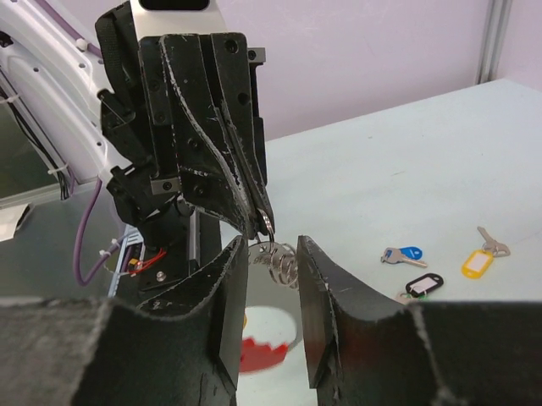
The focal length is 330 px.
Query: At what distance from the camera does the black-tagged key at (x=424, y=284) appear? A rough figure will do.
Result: 15in
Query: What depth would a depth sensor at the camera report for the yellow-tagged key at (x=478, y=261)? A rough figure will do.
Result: 15in
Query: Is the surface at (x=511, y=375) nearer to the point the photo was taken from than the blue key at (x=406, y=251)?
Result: yes
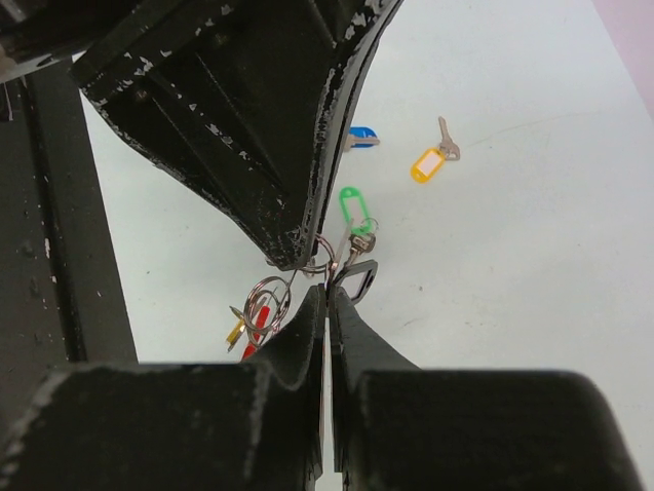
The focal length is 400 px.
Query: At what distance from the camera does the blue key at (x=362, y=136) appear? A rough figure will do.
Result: 16in
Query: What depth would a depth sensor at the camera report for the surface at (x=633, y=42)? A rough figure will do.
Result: 22in
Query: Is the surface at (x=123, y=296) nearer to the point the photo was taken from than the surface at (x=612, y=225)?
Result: yes
